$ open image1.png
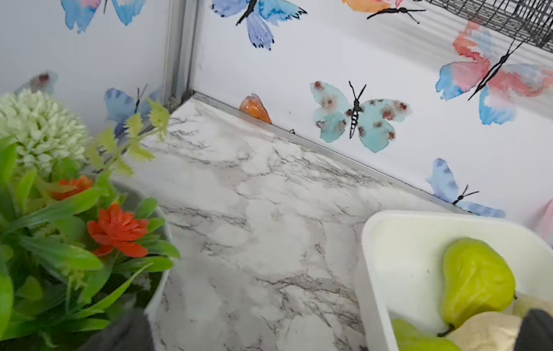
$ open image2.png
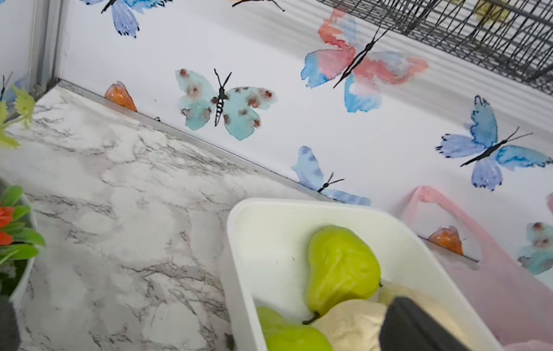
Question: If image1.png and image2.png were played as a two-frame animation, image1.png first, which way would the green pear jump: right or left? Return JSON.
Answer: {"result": "left"}

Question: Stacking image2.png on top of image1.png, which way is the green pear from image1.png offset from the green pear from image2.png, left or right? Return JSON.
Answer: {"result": "right"}

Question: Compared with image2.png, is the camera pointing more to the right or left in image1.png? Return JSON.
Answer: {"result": "left"}

